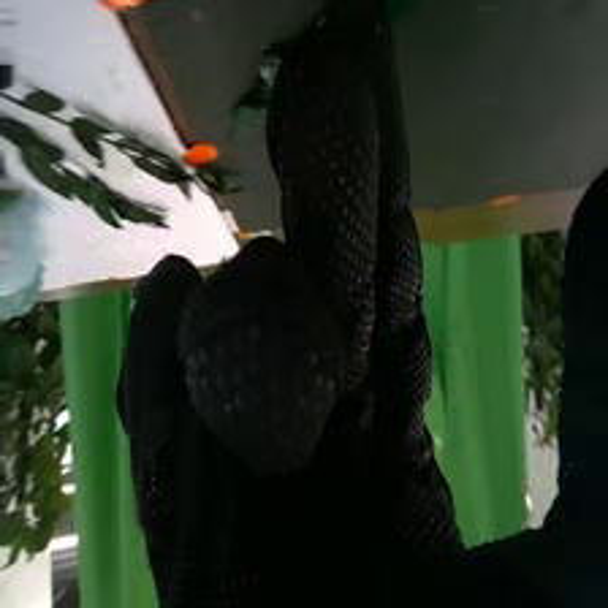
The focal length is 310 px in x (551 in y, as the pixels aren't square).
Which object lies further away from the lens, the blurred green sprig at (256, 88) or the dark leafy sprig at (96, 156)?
the dark leafy sprig
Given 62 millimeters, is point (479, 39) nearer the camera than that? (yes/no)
no
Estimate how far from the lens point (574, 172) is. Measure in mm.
~269 millimeters
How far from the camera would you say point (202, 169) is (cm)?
~18.7 centimeters
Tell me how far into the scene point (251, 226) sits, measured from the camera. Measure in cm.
~27.2 centimeters
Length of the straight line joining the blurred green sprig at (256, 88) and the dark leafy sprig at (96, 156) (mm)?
~93 millimeters
